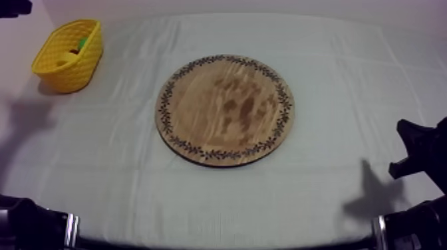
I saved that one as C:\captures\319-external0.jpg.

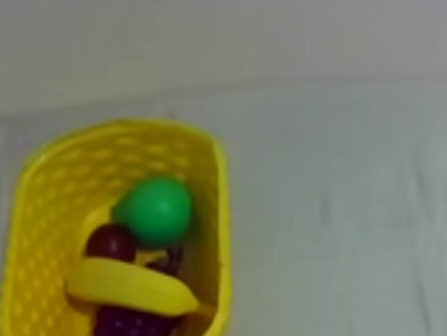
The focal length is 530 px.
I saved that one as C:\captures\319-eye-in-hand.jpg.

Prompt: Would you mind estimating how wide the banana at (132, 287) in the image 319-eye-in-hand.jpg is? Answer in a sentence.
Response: That'd be about 3.7 cm.

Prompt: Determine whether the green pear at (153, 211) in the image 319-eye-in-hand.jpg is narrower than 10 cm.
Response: yes

